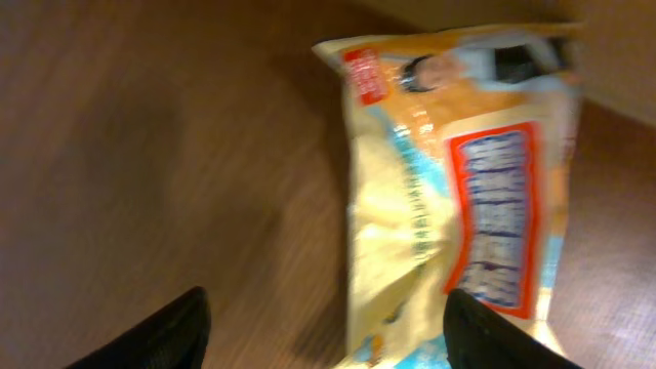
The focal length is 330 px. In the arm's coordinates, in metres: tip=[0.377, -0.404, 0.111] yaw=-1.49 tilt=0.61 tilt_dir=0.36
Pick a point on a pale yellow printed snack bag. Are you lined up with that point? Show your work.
Pale yellow printed snack bag: pixel (461, 95)
Going straight down, the gripper lands at: (356, 273)
Error right in the image ≈ 0.054 m
Error up in the image ≈ 0.085 m
Image right, in the arm's axes = (cos(yaw), sin(yaw)) = (cos(-1.49), sin(-1.49)) = (0.081, -0.997)
Image up, in the arm's axes = (-sin(yaw), cos(yaw)) = (0.997, 0.081)
Move = error right * image right + error up * image up = 0.054 * (0.081, -0.997) + 0.085 * (0.997, 0.081) = (0.089, -0.047) m
New position = tip + move = (0.377, -0.404) + (0.089, -0.047) = (0.466, -0.451) m
Distance to move = sqrt(0.089^2 + (-0.047)^2) = 0.101 m
Lined up (within 0.02 m)? 0.101 >= 0.02, so no
